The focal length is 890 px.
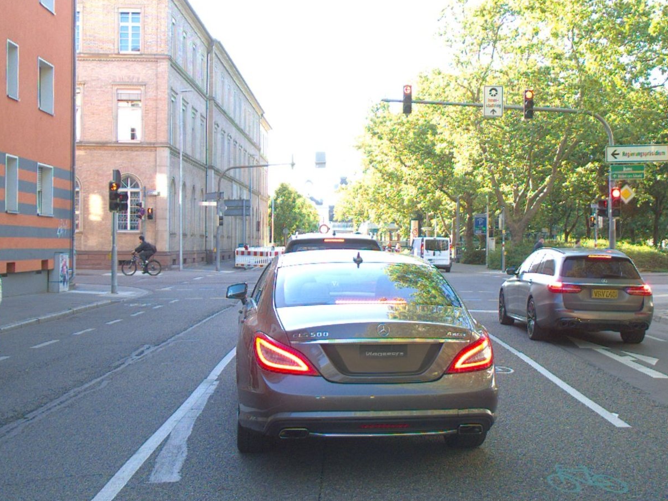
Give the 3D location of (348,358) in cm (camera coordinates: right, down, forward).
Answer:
(9, 63, 546)

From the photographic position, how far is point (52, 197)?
25745mm

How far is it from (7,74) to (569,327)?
15265 mm

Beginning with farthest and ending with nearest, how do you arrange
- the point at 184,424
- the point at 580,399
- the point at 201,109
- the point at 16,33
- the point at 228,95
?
the point at 228,95
the point at 201,109
the point at 16,33
the point at 580,399
the point at 184,424

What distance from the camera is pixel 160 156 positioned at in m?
44.4

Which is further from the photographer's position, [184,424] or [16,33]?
[16,33]

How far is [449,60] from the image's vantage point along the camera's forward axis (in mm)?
47327

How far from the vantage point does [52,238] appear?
25601 millimetres

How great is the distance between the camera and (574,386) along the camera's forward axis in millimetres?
9596

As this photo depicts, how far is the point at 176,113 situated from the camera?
46.9 metres

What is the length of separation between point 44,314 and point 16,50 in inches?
302

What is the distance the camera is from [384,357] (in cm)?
569

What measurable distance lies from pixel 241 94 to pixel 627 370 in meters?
64.5

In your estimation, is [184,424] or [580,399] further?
[580,399]

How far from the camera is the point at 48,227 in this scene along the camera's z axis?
25.2 m

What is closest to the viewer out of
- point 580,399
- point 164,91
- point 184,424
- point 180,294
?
point 184,424

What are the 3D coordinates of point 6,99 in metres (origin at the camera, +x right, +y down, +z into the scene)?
(-8.03, -3.54, 22.11)

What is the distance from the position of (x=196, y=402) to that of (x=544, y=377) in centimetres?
416

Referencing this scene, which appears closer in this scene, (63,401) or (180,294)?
(63,401)

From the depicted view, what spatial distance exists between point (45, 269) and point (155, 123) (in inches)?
793

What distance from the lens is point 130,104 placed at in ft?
147

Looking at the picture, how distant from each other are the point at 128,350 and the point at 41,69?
49.7ft

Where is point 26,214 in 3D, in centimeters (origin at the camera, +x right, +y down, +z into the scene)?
(-802, -89, 2349)
